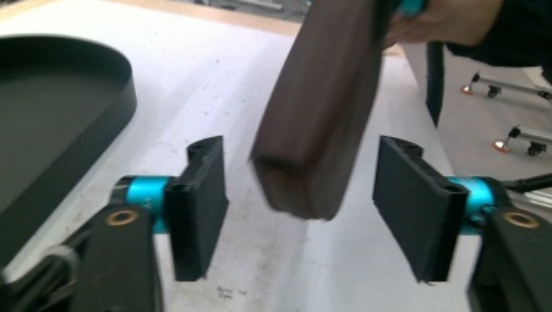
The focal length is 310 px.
- sensor-to-point at x=455, y=276 distance: 19.4 cm.
- the point at x=483, y=292 z-depth: 6.7 cm.
- sensor-to-point at x=322, y=153 distance: 11.0 cm.
- the point at x=539, y=194 → the point at x=145, y=204 length: 162.2 cm.
